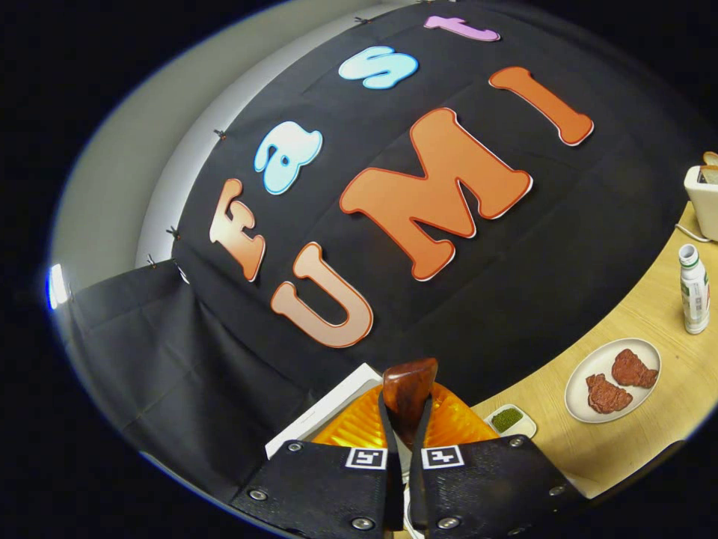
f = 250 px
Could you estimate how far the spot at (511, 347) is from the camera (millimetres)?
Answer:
Roughly 533 mm.
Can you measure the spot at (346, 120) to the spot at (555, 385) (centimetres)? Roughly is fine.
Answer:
Around 91 cm, point to point.
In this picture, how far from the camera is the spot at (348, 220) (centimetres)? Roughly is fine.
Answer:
It's roughly 60 cm from the lens.
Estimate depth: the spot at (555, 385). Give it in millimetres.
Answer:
344 mm from the camera.
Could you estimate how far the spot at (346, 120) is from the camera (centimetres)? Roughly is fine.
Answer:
About 53 cm.
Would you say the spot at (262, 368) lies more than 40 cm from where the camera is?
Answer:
Yes.
